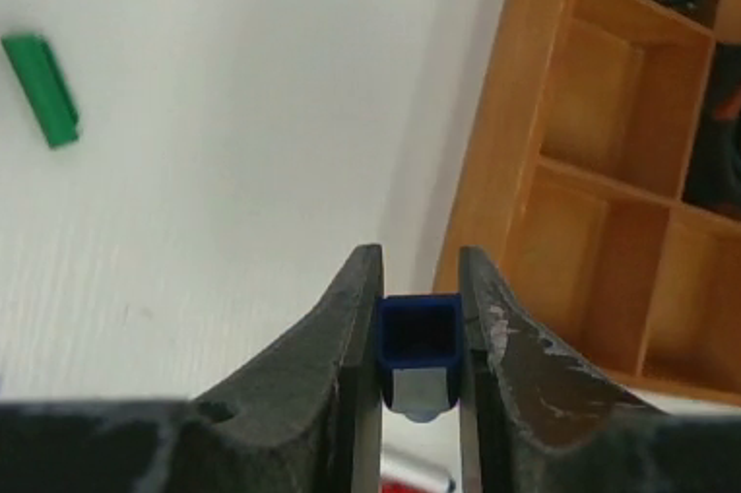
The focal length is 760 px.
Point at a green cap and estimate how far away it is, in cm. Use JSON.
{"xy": [35, 65], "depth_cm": 26.2}
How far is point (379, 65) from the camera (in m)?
0.33
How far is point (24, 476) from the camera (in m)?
0.03
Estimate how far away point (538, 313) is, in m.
0.37
